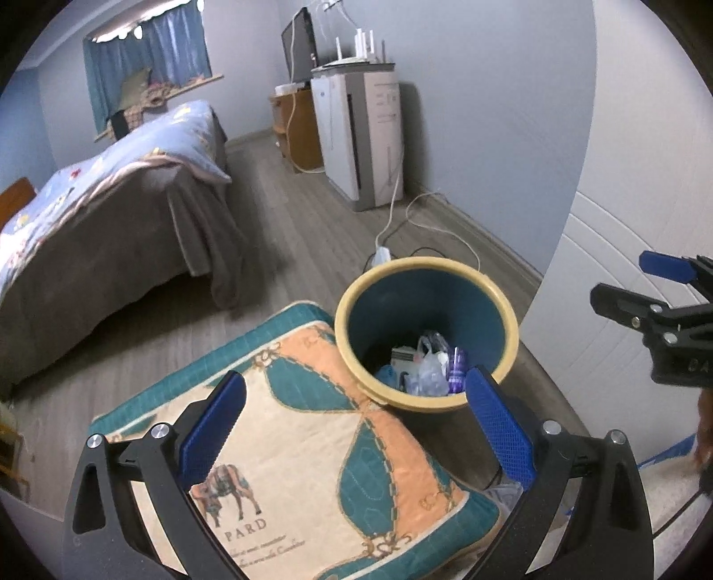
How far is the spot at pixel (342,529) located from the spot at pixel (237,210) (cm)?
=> 138.5 centimetres
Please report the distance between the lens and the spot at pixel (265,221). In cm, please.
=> 113.1 centimetres
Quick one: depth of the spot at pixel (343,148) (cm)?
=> 93.9 centimetres
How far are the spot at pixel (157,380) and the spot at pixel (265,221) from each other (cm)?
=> 78.8 centimetres
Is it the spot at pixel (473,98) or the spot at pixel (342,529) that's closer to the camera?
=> the spot at pixel (342,529)
